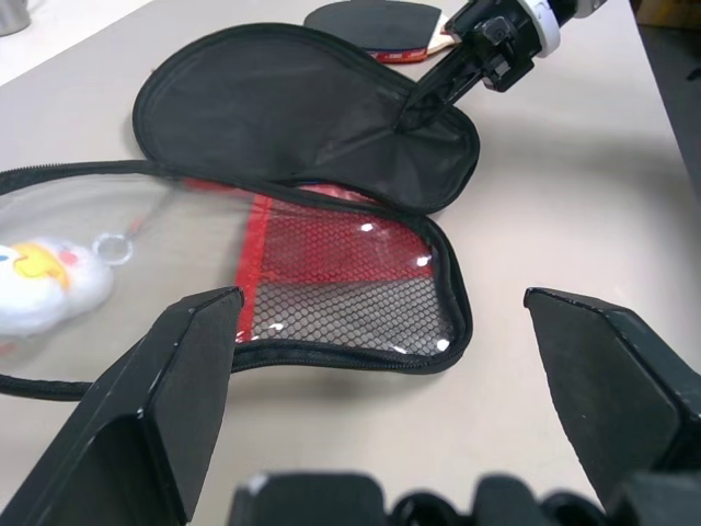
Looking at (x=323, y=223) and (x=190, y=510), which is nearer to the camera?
(x=190, y=510)

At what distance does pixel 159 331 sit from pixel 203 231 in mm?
208

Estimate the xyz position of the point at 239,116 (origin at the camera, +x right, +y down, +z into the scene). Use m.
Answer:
(-0.084, -0.115, 0.329)

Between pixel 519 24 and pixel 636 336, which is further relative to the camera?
pixel 519 24

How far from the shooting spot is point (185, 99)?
336 mm

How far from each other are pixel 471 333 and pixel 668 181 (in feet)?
0.729

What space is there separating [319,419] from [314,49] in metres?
0.309

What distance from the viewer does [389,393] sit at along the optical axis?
0.677 ft

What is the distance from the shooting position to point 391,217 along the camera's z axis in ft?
0.880

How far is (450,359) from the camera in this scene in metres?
0.205

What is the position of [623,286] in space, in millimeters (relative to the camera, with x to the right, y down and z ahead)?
(162, 12, 252)

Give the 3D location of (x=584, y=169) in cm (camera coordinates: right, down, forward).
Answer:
(17.6, -7.3, 32.0)

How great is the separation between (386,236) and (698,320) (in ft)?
0.589

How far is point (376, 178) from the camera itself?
0.947 feet

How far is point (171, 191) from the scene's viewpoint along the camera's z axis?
29.2 centimetres

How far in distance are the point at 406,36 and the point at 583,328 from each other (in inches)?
17.51

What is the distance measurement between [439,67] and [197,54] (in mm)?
203

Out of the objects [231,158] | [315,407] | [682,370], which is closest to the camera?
[682,370]

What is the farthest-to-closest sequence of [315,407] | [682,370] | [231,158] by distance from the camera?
[231,158]
[315,407]
[682,370]

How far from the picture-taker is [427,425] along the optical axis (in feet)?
0.649

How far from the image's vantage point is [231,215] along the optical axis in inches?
10.98

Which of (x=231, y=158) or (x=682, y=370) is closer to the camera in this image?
(x=682, y=370)

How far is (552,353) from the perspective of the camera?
0.304 ft
